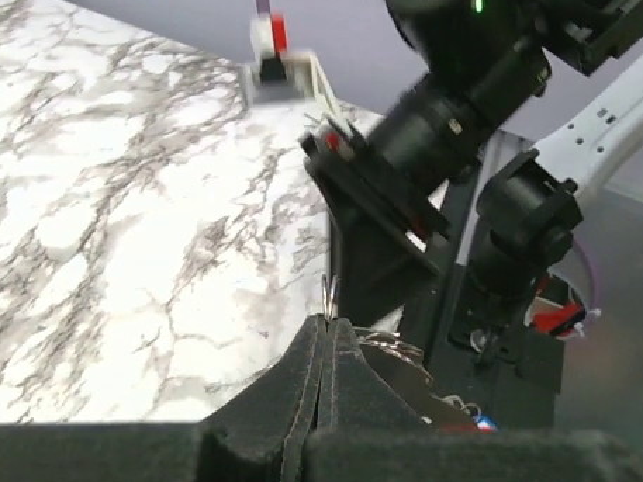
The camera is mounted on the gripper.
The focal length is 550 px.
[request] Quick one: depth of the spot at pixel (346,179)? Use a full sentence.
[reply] The estimated depth of the spot at pixel (346,179) from the camera is 29.0 cm.
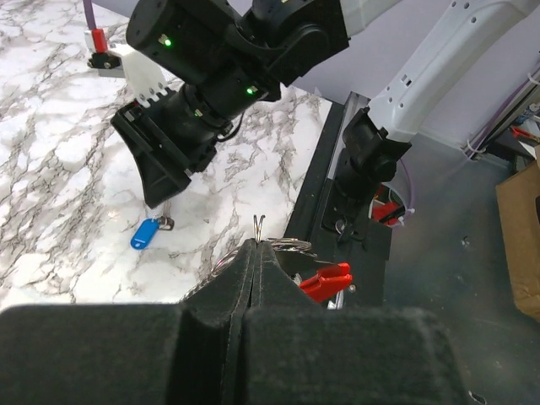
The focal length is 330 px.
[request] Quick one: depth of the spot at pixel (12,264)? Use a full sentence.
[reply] The estimated depth of the spot at pixel (12,264) from the camera is 36.7 cm.
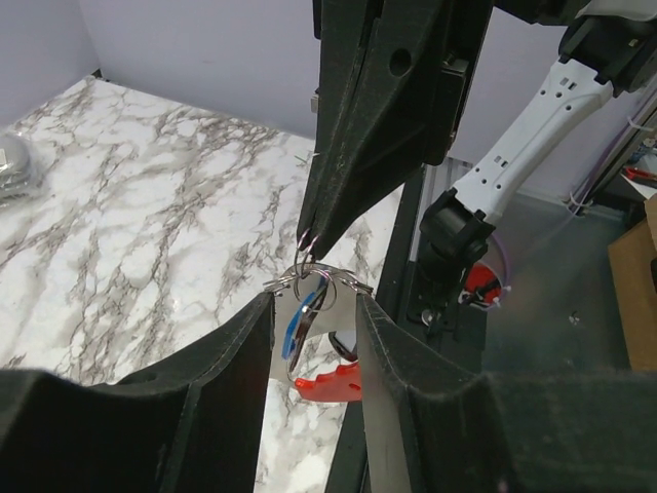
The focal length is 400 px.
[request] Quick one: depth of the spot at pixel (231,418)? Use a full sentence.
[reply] The estimated depth of the spot at pixel (231,418) from the camera is 8.4 cm.
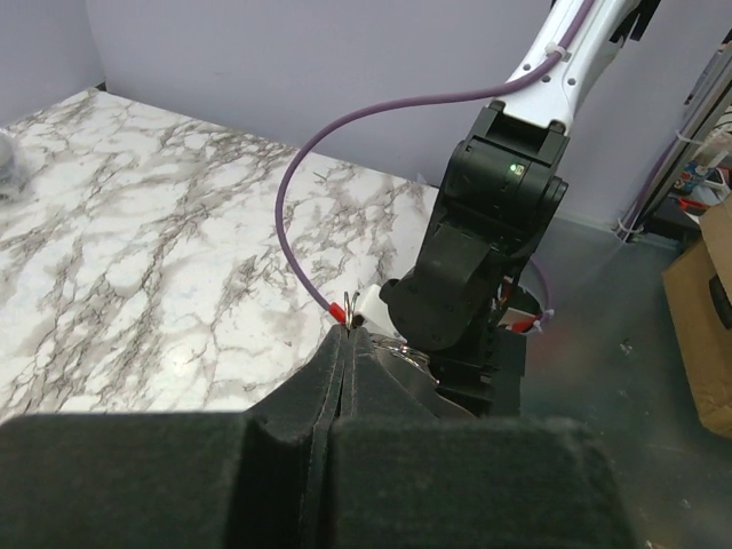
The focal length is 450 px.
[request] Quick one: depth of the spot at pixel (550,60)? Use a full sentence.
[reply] The estimated depth of the spot at pixel (550,60) from the camera is 32.3 cm.
